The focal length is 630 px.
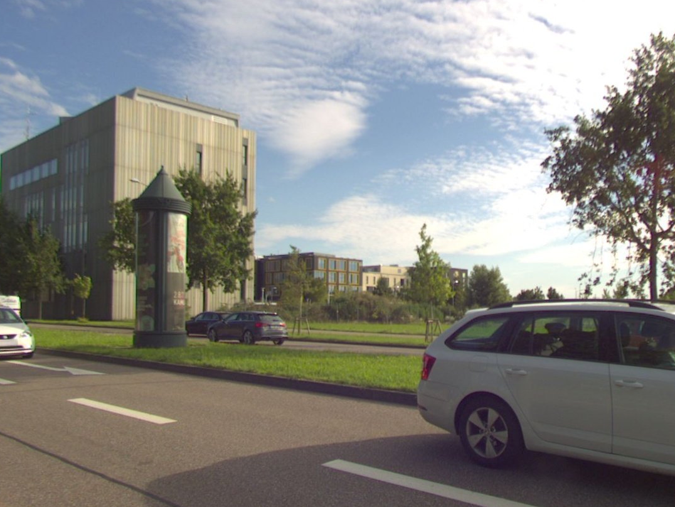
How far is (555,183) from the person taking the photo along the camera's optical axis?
24.7m

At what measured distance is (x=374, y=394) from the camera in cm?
938

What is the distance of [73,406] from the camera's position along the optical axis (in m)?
9.57

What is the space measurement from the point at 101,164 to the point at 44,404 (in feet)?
221

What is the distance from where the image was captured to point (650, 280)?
23535mm

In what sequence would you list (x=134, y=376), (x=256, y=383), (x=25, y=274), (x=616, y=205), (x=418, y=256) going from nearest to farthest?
1. (x=256, y=383)
2. (x=134, y=376)
3. (x=616, y=205)
4. (x=418, y=256)
5. (x=25, y=274)

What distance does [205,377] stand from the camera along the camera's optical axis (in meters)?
12.9

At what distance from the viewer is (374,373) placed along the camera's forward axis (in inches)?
445

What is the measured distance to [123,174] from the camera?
70505mm

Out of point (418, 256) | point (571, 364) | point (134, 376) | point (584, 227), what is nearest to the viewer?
point (571, 364)

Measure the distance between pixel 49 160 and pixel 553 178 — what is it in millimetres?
76224

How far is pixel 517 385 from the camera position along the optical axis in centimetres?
511

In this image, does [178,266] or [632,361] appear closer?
[632,361]

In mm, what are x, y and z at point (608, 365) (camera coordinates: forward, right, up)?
(4606, 2083, -835)

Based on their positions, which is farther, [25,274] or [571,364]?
[25,274]

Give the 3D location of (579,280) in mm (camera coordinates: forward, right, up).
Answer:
(23270, 9313, -1007)

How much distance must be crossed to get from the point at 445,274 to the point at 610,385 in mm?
23905

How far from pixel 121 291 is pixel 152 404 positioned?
63.0 m

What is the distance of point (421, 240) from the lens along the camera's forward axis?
2846 centimetres

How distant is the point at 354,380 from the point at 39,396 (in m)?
5.25

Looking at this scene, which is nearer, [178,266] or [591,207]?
[178,266]

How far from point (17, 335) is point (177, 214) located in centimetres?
547

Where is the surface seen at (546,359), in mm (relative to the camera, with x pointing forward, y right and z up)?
(5575, 1925, -947)
